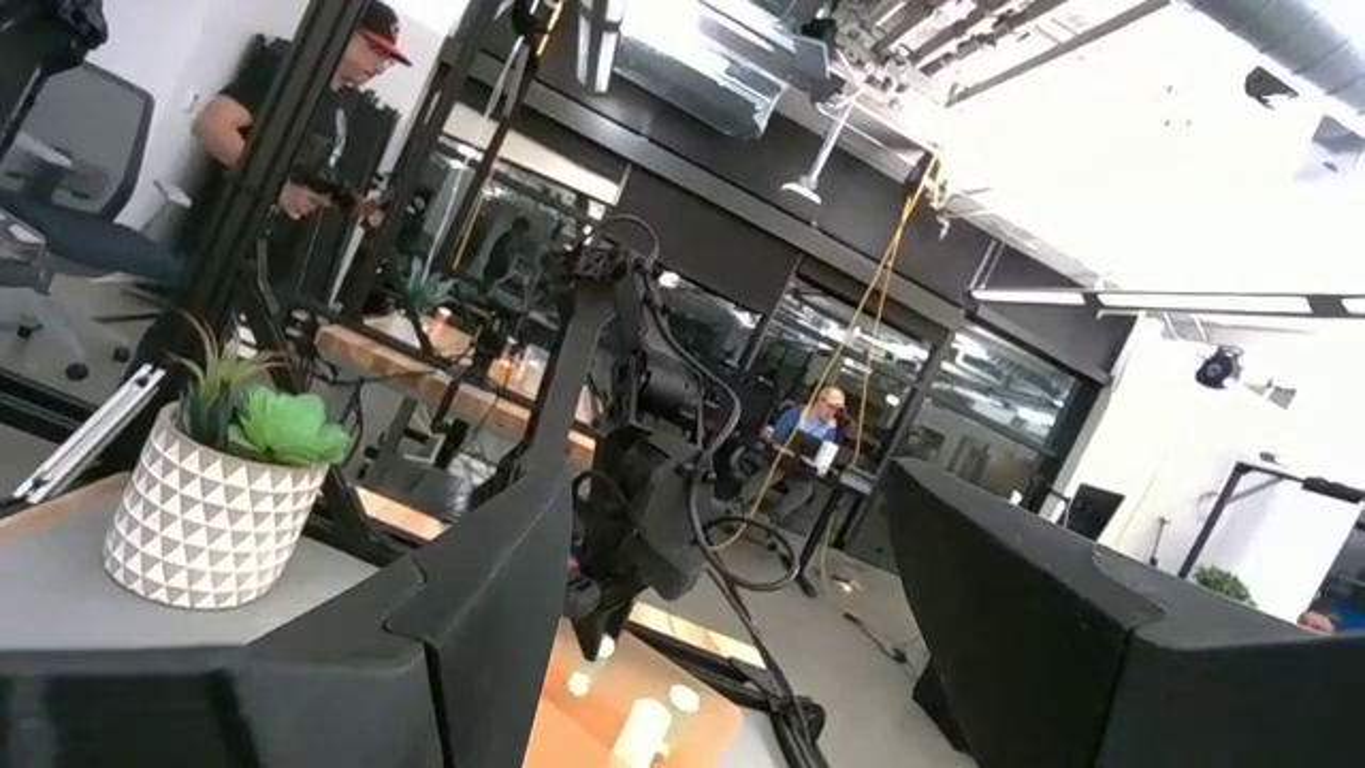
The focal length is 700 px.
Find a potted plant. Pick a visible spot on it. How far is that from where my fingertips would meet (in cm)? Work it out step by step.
Where the fingertips would meet: at (747, 496), depth ≈ 10.9 cm
Potted plant: at (244, 446), depth ≈ 52.9 cm
Ahead = object depth − fingertip depth = 52.9 − 10.9 = 42.0 cm
Right of the fingertips ≈ -34.6 cm
Down from the fingertips ≈ 3.4 cm
Distance = √(ahead² + right² + down²) = √(42.0² + (-34.6)² + 3.4²) = 54.5 cm
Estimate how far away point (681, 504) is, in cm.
58.3
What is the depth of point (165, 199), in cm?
314.3
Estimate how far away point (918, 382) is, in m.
4.895
